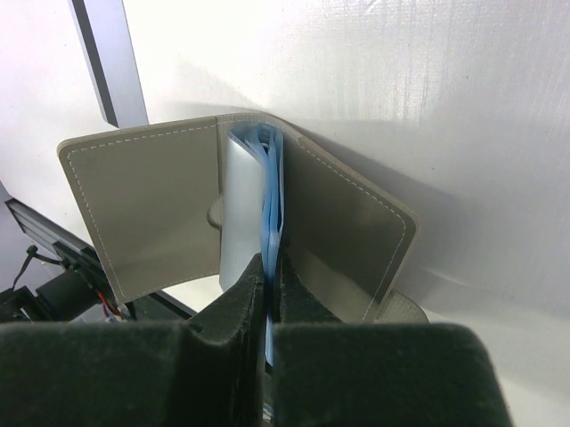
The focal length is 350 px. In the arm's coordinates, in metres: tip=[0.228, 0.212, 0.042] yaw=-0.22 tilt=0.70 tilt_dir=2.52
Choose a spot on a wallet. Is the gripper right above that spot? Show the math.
Wallet: pixel (147, 184)
Going straight down, the gripper lands at: (291, 245)
Gap right in the picture ≈ -0.050 m
Gap up in the picture ≈ 0.030 m
Picture right, in the arm's axes = (cos(yaw), sin(yaw)) = (cos(-0.22), sin(-0.22)) = (0.976, -0.218)
Picture up, in the arm's axes = (-sin(yaw), cos(yaw)) = (0.218, 0.976)
Move = gap right × picture right + gap up × picture up = -0.050 × (0.976, -0.218) + 0.030 × (0.218, 0.976) = (-0.042, 0.040) m
Goal = tip + move = (0.228, 0.212) + (-0.042, 0.040) = (0.186, 0.252) m
Distance to move = √((-0.042)² + 0.040²) = 0.058 m
Lined up (within 0.02 m)? 0.058 ≥ 0.02, so no
